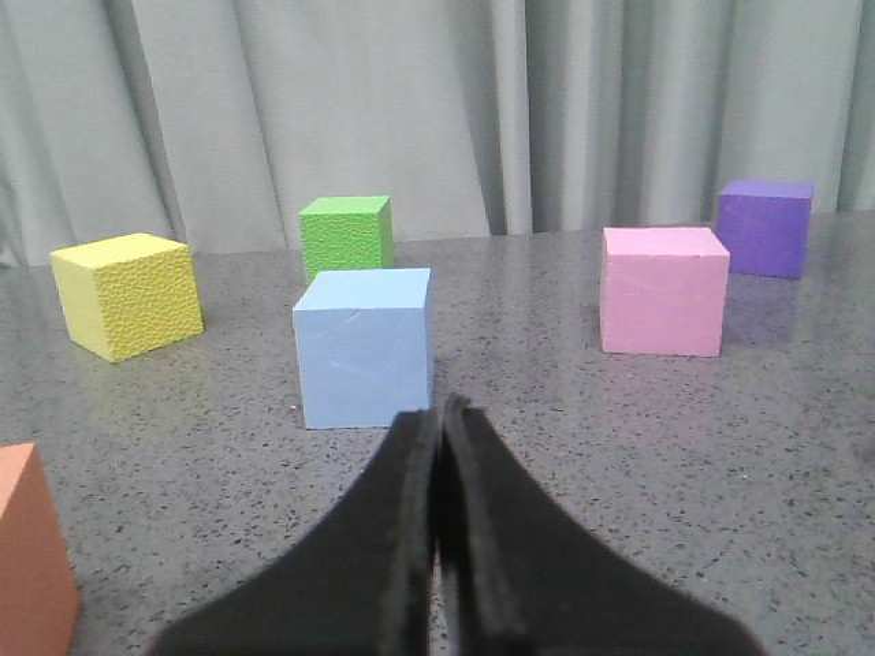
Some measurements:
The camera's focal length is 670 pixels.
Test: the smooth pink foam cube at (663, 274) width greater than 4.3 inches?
no

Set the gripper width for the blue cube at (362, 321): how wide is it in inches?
Probably around 2.4 inches.

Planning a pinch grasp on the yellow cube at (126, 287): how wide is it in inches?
It's about 3.3 inches across.

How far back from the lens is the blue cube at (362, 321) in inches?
11.8 inches, roughly.

